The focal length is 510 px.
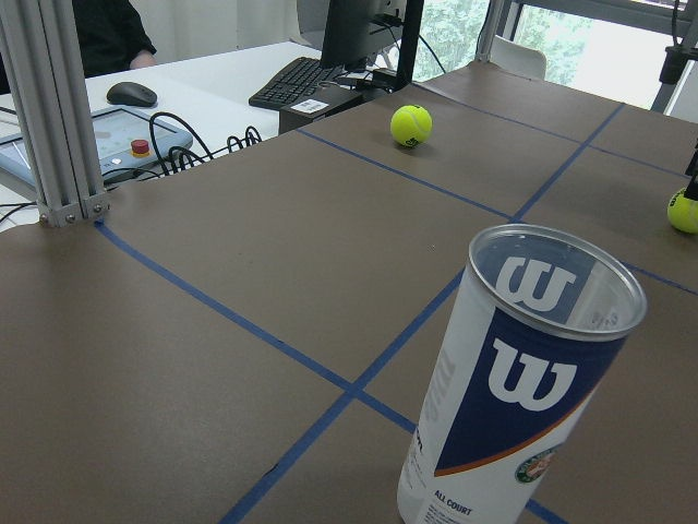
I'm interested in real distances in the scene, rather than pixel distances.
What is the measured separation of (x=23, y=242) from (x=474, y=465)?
501mm

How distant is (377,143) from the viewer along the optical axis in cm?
85.7

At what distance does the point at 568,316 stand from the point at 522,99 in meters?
1.033

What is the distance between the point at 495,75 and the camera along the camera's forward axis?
51.19 inches

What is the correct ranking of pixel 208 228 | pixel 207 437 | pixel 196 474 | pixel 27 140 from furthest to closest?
pixel 208 228, pixel 27 140, pixel 207 437, pixel 196 474

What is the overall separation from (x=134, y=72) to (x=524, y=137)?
986 millimetres

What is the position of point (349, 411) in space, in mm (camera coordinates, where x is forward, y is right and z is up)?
(408, 0, -118)

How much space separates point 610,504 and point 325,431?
215 mm

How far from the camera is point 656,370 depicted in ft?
1.606

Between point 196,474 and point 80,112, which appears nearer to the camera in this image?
point 196,474

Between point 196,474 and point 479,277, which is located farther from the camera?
point 196,474

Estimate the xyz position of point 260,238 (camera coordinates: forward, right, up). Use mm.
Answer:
(588, -103, 30)

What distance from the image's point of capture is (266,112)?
118.4cm

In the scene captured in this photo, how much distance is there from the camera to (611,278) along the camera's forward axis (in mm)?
234

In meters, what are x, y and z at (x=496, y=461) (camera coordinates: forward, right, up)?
(0.250, 0.073, -0.097)

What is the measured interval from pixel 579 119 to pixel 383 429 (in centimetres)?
95.2

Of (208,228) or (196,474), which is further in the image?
(208,228)

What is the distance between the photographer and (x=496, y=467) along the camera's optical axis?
0.831 feet

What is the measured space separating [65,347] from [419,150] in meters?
0.619

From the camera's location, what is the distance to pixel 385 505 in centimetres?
34.8

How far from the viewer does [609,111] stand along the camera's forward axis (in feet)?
3.854

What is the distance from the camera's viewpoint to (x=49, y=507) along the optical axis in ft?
1.049

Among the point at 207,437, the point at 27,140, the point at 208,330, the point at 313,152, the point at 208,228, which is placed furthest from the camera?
the point at 313,152
